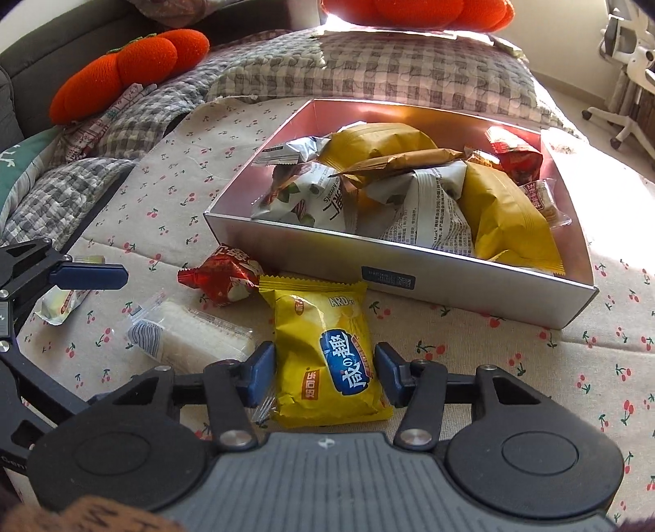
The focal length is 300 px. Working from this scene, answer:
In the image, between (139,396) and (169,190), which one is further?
(169,190)

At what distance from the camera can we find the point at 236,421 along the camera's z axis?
6.3 cm

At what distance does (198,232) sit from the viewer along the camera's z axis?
0.249 meters

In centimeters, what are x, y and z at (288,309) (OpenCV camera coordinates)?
(-1.7, 1.5, 14.1)

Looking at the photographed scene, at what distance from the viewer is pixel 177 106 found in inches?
14.44

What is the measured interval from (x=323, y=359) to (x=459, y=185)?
14.2cm

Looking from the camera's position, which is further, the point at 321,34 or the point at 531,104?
the point at 321,34

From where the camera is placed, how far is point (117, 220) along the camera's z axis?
0.274 m

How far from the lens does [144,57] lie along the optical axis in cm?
34.7

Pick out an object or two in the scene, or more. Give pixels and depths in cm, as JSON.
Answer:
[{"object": "yellow foil snack packet", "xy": [328, 352], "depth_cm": 12.8}, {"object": "shallow silver cardboard box", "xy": [450, 278], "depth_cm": 15.6}]

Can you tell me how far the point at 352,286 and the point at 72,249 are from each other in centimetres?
31.4

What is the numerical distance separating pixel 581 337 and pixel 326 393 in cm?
17.2

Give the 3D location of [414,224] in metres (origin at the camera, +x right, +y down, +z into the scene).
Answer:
(0.053, -0.032, 0.173)

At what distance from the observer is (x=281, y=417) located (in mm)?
120

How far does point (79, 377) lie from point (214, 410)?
0.661 feet

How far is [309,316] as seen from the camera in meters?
0.138

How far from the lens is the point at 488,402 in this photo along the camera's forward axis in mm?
66

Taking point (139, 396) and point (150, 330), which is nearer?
point (139, 396)
